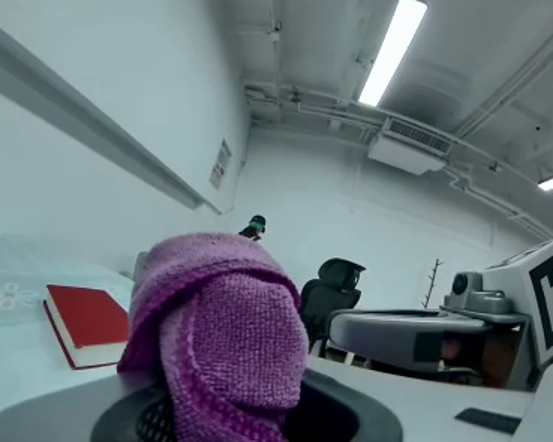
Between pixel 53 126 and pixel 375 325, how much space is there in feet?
4.202

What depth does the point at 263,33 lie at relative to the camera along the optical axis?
1732 mm

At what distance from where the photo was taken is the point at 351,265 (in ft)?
4.071

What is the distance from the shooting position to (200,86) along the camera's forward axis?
5.405 feet

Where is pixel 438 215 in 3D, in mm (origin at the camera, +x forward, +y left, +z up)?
(3220, -2481, 129)

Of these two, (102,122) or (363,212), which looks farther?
(363,212)

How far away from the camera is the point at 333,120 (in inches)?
121.45

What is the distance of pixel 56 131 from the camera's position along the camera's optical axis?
0.708m

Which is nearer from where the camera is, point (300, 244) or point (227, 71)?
point (227, 71)

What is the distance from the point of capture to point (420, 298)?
299.8cm

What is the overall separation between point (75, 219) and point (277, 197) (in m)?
2.542

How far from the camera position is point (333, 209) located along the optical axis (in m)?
3.198

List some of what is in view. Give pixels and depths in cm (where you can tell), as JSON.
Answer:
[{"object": "red book", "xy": [89, 322], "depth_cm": 31.7}, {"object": "purple cloth", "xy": [218, 376]}]

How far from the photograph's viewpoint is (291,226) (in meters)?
3.139

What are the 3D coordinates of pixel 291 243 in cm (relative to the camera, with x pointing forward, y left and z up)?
(309.5, -20.7, -30.4)

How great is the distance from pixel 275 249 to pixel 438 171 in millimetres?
2870

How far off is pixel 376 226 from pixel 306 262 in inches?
44.46

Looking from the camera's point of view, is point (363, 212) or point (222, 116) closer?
point (222, 116)
